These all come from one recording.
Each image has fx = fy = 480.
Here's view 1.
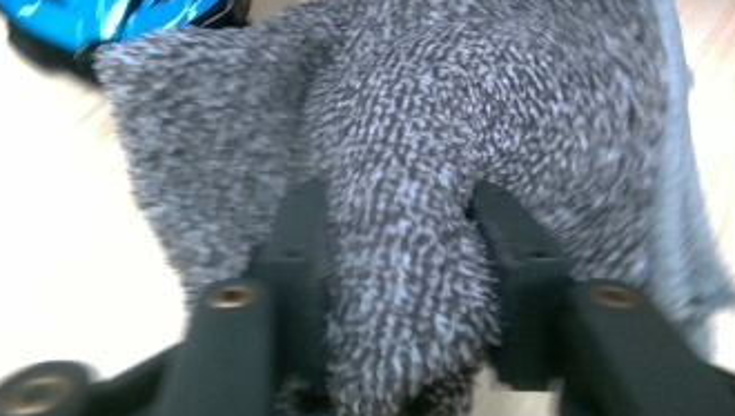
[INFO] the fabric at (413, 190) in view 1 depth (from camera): 3 inches
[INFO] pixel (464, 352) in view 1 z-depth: 3 inches
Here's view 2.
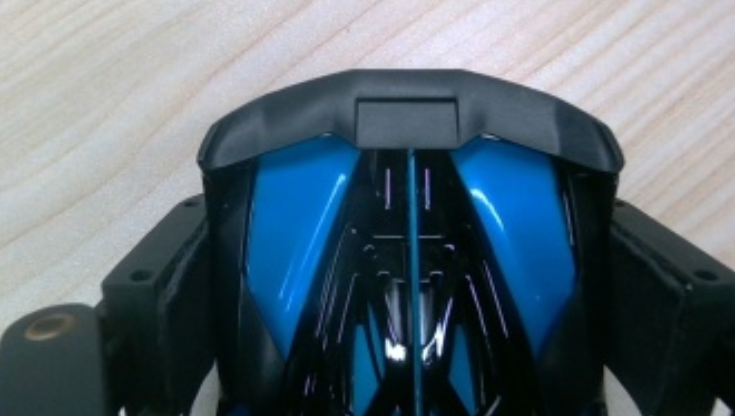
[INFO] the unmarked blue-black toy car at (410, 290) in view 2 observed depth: 3 inches
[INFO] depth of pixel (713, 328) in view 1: 4 inches
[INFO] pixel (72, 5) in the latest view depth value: 5 inches
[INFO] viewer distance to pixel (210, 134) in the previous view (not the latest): 4 inches
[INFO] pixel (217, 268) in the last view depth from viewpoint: 3 inches
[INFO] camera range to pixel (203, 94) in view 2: 5 inches
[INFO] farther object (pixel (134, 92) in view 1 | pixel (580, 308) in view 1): pixel (134, 92) in view 1
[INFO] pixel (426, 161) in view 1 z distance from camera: 3 inches
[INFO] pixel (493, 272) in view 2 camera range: 3 inches
